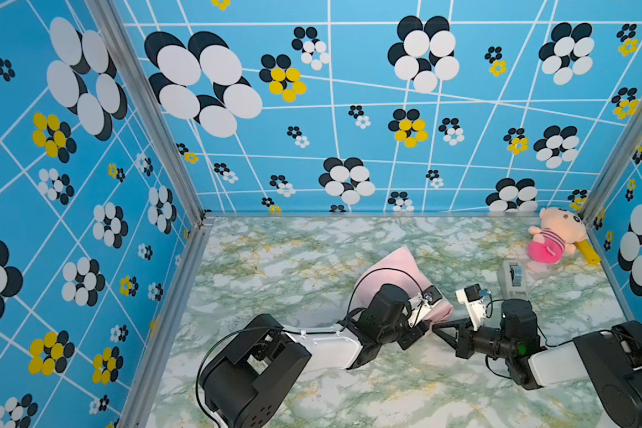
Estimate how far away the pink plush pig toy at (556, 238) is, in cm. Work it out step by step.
Actual size ≈ 11.6 cm
Edges: (540, 222), (572, 253)
Size in pixels = √((572 − 540)² + (253 − 222)²) = 45 px
Focal length ≈ 410 px
Distance from the camera = focal length × actual size / size in pixels = 410 × 11.6 / 45 = 105.7 cm
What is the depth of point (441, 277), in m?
1.091
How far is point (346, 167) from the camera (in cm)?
115.2
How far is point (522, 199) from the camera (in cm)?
123.2
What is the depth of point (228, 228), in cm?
120.2
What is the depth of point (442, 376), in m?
0.912
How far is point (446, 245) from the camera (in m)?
1.162
